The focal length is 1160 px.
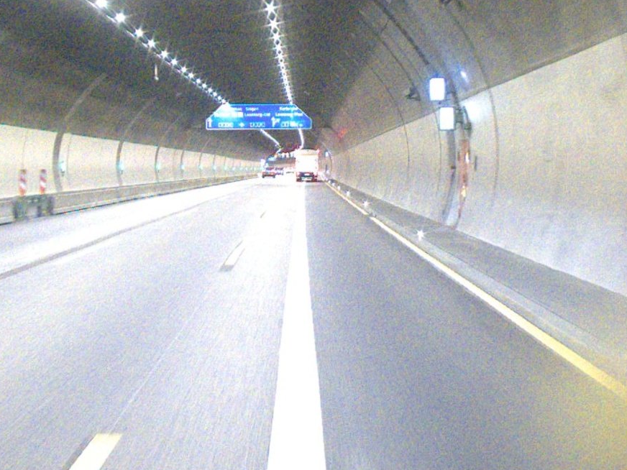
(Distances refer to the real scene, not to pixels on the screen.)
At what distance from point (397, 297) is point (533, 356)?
14.4 feet

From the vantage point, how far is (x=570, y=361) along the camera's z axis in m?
9.57

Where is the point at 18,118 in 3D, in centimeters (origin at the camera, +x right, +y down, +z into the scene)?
(-1291, -484, 5072)

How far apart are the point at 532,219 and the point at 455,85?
943 cm

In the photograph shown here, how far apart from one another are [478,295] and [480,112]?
11742mm

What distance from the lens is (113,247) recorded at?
21.8m

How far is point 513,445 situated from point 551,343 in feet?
13.4

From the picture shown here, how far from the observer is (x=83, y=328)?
11047mm

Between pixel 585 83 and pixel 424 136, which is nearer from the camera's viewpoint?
pixel 585 83

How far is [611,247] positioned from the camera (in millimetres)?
14578

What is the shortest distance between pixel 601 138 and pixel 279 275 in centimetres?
495

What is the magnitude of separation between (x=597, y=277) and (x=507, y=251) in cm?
555

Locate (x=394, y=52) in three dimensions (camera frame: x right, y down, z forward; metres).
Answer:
(2.50, -5.33, 35.41)

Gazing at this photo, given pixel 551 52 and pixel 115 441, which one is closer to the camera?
pixel 115 441

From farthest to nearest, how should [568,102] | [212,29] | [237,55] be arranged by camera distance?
1. [237,55]
2. [212,29]
3. [568,102]

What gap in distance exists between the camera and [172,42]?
61100mm

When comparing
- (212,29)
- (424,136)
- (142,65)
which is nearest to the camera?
(424,136)

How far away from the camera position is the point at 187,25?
56.9 meters

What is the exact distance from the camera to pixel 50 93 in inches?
2105

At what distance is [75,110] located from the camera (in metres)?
60.3

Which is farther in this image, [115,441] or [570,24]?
[570,24]

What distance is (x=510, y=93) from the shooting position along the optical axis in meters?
21.8

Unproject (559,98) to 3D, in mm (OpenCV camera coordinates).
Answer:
(3813, -2018, 17905)
